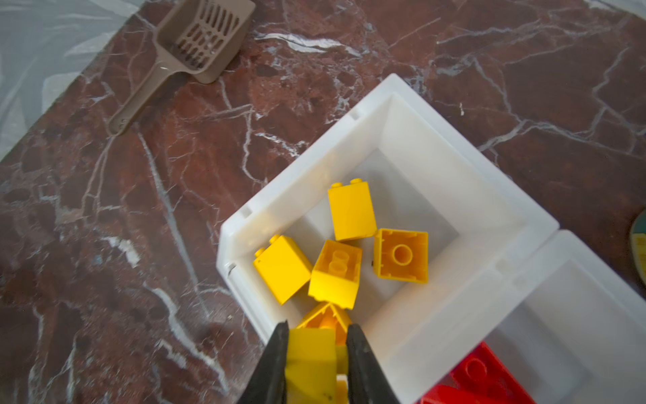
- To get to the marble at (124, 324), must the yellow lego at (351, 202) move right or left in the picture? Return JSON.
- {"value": "left"}
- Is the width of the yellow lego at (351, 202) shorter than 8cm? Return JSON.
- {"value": true}
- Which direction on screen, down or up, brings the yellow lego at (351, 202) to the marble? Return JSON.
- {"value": "down"}
